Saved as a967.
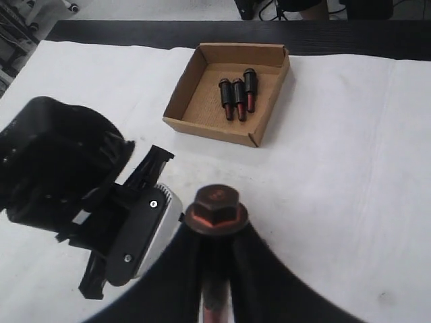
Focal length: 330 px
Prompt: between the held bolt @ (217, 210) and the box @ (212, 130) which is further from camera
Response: the box

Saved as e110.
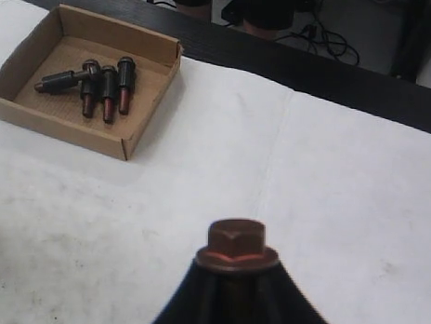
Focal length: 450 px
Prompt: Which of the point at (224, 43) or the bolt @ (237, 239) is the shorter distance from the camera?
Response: the bolt @ (237, 239)

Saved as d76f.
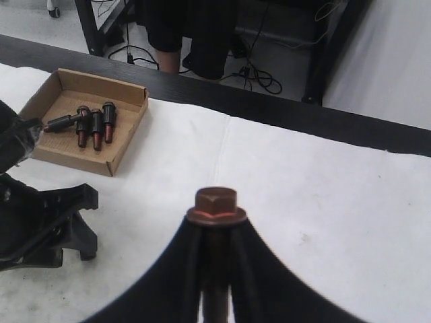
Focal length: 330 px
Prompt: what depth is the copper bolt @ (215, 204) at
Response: 4.3 in

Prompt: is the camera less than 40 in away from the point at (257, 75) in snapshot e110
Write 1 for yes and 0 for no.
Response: 1

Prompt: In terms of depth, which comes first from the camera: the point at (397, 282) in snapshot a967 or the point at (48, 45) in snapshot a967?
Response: the point at (397, 282) in snapshot a967

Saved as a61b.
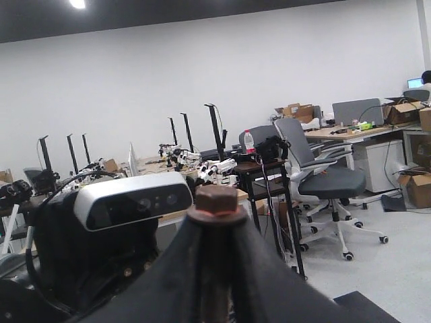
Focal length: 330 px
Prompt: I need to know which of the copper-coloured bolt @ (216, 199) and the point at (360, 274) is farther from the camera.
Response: the point at (360, 274)

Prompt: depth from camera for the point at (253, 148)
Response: 92.0 in

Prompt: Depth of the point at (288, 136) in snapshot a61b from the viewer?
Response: 102.2 in

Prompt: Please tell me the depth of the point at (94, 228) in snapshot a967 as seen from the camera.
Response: 11.3 in

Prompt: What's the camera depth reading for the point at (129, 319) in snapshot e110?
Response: 15.9 in

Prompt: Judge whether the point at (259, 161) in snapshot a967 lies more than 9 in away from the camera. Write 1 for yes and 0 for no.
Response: 1

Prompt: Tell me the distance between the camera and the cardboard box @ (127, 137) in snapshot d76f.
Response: 19.5 in

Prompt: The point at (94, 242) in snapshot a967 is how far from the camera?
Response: 11.4 in

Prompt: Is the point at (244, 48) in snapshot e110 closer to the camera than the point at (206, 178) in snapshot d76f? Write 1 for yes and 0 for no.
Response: 0

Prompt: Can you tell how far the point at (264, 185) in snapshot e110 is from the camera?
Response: 19.1 in

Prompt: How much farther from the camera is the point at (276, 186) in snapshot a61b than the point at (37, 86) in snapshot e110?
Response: 69.6 in

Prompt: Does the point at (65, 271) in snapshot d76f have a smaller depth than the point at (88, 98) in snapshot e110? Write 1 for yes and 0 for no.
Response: 1

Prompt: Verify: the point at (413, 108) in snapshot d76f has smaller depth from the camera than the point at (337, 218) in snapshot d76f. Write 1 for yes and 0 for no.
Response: 0

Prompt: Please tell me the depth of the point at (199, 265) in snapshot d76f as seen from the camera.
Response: 3.8 in

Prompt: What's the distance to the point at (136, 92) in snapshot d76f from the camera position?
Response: 21.5 in

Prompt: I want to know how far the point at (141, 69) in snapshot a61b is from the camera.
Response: 160.7 in

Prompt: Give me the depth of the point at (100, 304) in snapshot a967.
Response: 18.1 in

